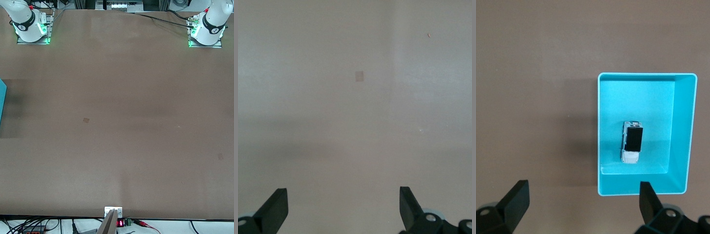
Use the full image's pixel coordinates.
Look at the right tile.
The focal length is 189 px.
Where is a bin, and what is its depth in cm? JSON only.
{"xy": [683, 127], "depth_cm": 50.8}
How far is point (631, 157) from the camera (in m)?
0.545
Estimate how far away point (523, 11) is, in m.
0.505
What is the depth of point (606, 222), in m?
0.625
